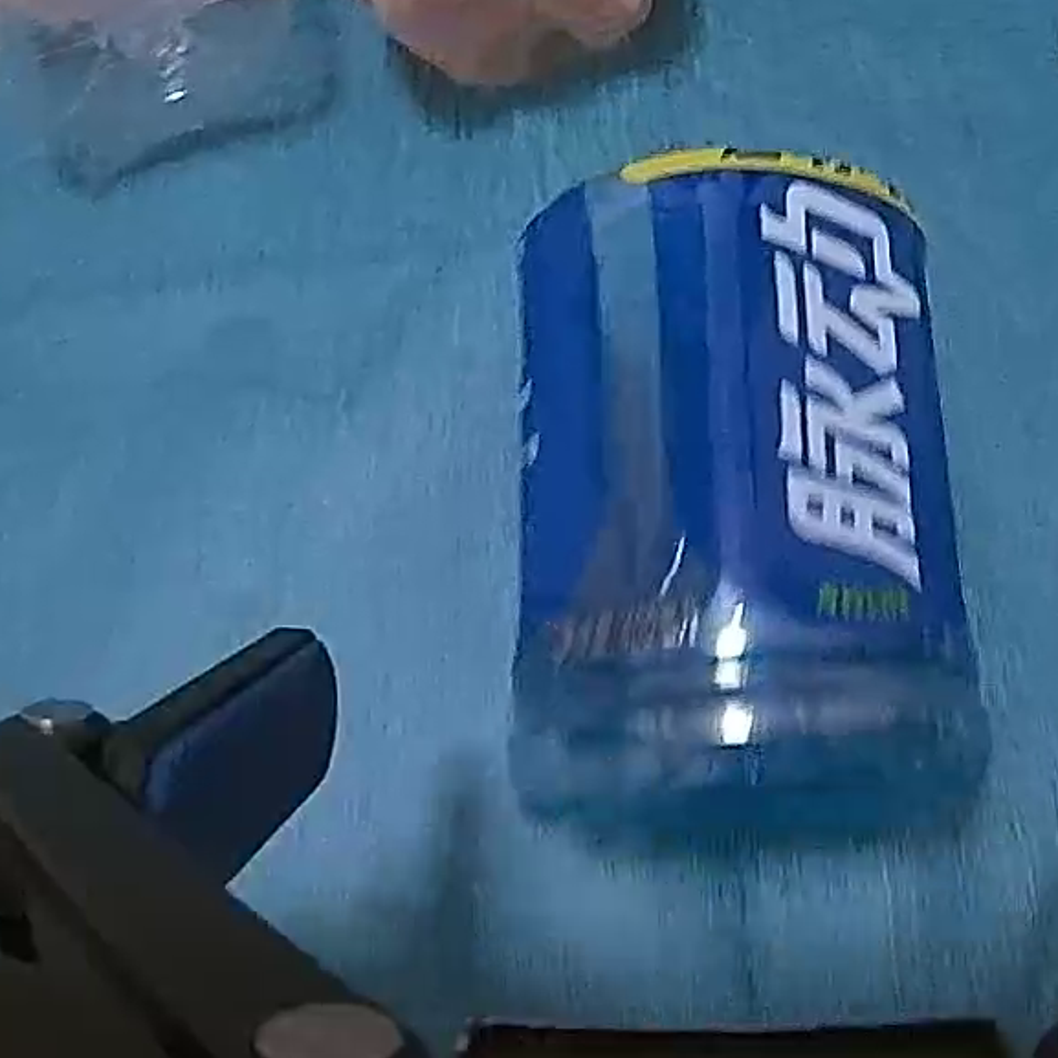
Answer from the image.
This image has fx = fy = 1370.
<question>relative to the blue cup, is the teal cloth at column 176, row 459 left or right in the picture?</question>
<answer>left</answer>
<question>Would a finger opening of 9 cm be too small for the blue cup? True or false?</question>
<answer>False.</answer>
